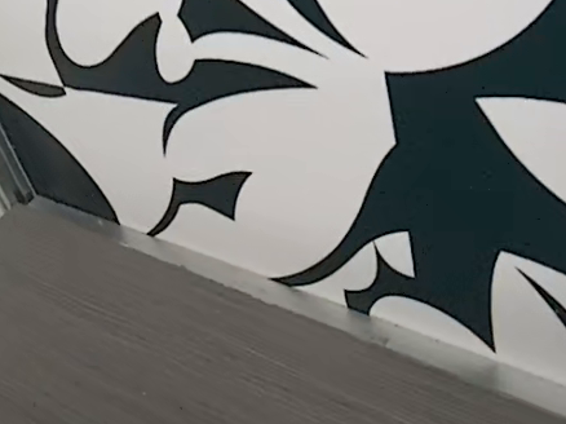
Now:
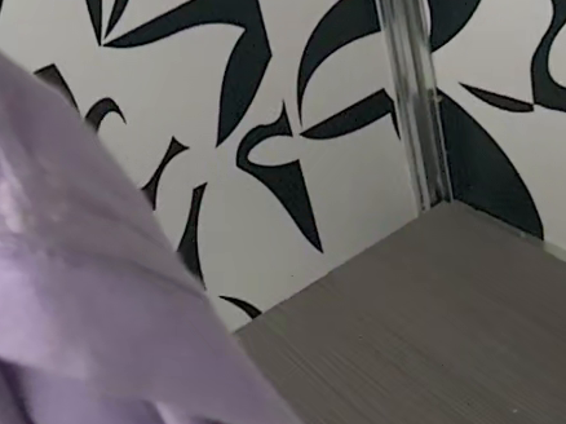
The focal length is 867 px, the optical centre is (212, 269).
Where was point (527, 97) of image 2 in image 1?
[57, 81]
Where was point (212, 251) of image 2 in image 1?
out of view
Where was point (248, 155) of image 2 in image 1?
out of view
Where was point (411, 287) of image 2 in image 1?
out of view
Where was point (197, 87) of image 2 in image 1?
out of view
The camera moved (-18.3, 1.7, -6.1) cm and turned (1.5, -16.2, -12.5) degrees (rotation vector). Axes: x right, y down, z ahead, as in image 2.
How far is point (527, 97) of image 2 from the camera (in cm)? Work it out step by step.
Same point in image 1: (57, 81)
Lens distortion: small, but non-square pixels can throw off triangulation
Depth ≈ 80.4 cm
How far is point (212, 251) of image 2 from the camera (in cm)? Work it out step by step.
Same point in image 1: out of view, so can't triangulate
Depth ≈ 91.2 cm
